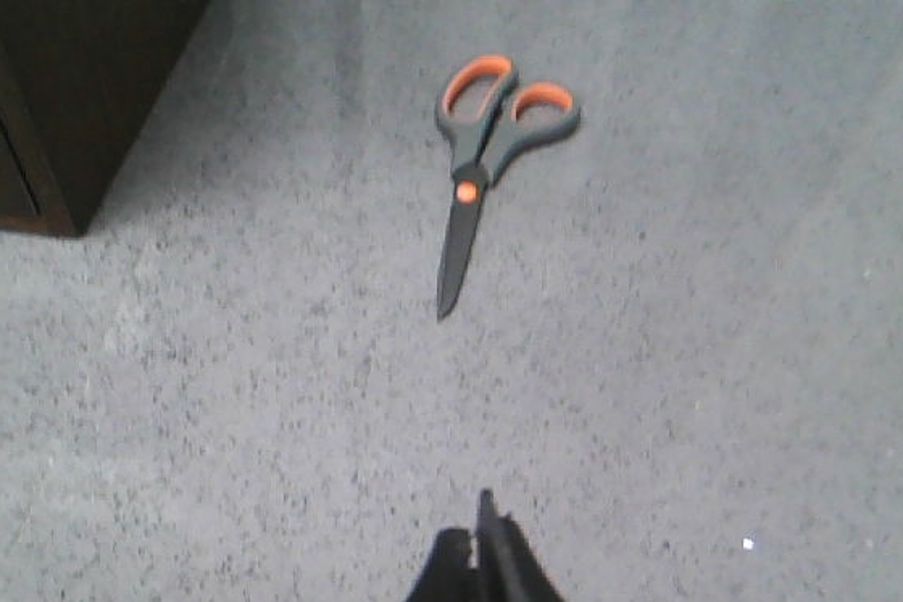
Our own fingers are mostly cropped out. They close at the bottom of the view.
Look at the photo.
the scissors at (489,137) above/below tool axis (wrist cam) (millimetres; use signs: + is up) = 37
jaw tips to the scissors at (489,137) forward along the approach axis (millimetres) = 349
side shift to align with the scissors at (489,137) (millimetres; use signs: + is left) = -6
